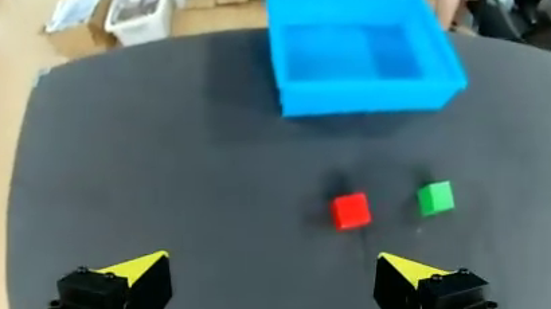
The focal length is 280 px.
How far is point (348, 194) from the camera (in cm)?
29.9
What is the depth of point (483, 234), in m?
0.28
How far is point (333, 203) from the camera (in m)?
0.28
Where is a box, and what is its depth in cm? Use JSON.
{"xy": [362, 65], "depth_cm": 36.0}
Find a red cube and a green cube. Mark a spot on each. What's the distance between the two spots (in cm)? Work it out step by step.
Red cube: at (352, 211), depth ≈ 26.4 cm
Green cube: at (436, 198), depth ≈ 26.9 cm
Difference in the image plane ≈ 10.0 cm
Depth difference = 26.9 − 26.4 = 0.5 cm
Total distance = √(difference in the image plane² + depth difference²) = √(10.0² + 0.5²) = 10.0 cm
